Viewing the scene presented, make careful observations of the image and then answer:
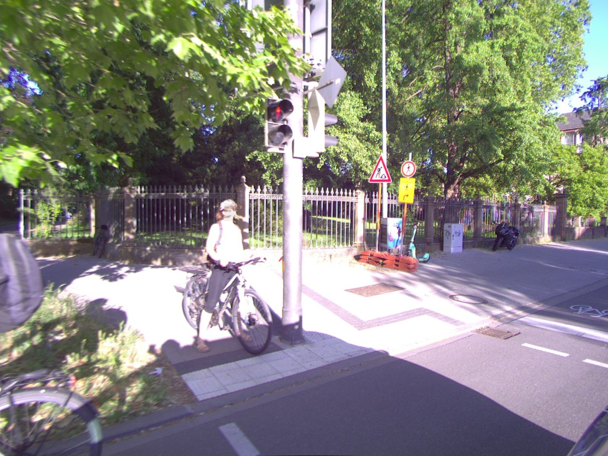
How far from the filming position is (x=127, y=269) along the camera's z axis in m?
9.48

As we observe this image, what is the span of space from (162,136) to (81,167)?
13.4 feet

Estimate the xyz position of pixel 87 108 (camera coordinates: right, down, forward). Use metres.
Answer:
(-2.52, -1.35, 4.45)

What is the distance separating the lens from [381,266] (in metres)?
10.1

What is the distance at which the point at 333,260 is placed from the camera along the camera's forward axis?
10773 millimetres

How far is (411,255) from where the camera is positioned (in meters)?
10.4

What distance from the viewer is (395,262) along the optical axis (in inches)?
393

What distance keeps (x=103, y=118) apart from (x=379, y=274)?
21.4 feet

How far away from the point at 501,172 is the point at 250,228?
58.7 ft

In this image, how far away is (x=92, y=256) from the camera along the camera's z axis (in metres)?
12.8

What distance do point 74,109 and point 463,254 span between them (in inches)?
482

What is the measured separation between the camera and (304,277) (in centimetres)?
860

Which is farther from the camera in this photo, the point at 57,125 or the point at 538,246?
the point at 538,246

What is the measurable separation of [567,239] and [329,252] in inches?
716

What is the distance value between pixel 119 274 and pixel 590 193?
82.4ft

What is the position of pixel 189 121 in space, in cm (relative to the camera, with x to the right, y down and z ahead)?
(-131, -118, 436)

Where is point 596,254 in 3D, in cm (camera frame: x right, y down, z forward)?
(1194, 102, 1513)

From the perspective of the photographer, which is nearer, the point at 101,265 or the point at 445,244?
the point at 101,265

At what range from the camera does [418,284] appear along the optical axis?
8.18 meters

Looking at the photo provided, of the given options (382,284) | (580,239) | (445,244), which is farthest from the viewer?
(580,239)

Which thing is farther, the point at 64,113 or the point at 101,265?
the point at 101,265

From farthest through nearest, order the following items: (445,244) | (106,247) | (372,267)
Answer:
(445,244) → (106,247) → (372,267)

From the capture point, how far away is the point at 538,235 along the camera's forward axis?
64.4 ft
